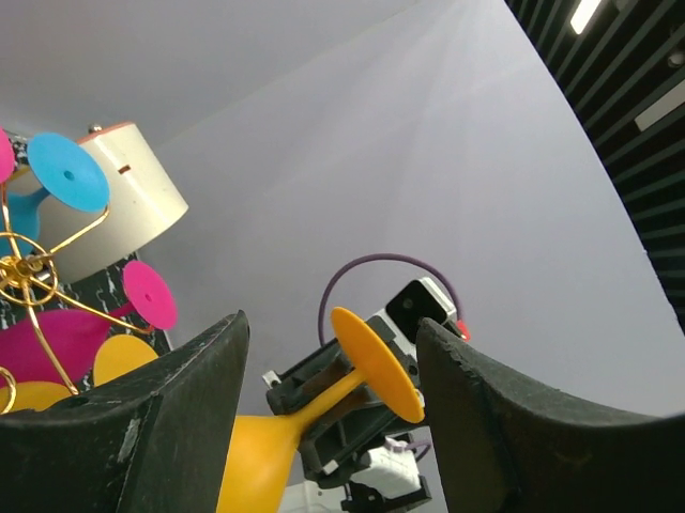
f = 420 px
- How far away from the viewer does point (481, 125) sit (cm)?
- 81.5 centimeters.
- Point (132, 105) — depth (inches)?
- 34.4 inches.
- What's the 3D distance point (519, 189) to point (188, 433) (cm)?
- 82.2 centimeters.
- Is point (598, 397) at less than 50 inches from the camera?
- Yes.
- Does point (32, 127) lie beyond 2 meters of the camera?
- No.
